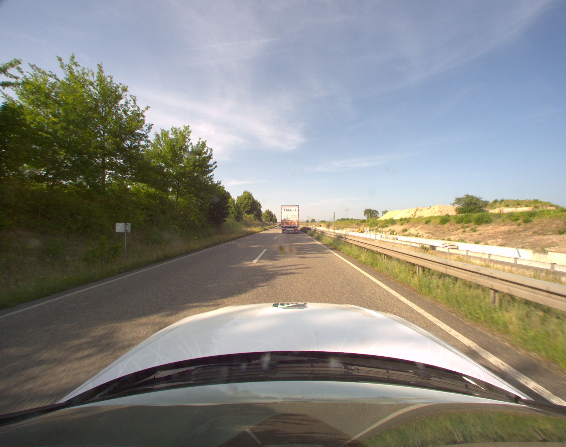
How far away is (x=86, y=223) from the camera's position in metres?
10.0

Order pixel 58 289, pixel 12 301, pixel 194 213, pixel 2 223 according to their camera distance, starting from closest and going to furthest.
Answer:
pixel 12 301, pixel 58 289, pixel 2 223, pixel 194 213

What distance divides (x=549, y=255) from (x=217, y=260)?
37576mm

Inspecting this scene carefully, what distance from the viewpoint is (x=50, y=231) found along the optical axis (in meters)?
8.68

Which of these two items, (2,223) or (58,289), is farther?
(2,223)

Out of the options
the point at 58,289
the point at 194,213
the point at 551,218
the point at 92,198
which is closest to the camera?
the point at 58,289

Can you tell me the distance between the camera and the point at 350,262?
806 centimetres

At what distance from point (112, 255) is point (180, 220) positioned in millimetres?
11413

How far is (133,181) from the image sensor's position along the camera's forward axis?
44.2 ft

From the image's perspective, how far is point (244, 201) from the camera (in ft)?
194

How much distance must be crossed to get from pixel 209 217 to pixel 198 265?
2137 cm

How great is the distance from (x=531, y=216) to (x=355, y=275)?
5963cm

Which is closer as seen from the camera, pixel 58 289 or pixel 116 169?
pixel 58 289

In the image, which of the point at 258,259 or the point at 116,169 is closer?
the point at 258,259

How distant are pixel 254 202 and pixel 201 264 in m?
53.3

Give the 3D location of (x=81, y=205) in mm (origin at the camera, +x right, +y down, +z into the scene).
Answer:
(-10202, -826, 10533)

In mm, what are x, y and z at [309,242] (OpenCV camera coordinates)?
(1772, 1590, 16680)

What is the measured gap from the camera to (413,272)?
18.3ft

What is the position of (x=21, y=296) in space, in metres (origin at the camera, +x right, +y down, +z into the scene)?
(-5.61, 1.55, 4.48)

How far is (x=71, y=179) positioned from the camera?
29.1ft

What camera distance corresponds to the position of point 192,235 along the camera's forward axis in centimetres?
1943

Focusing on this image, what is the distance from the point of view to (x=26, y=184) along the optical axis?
7.77 m

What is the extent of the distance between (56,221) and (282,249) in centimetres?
1080
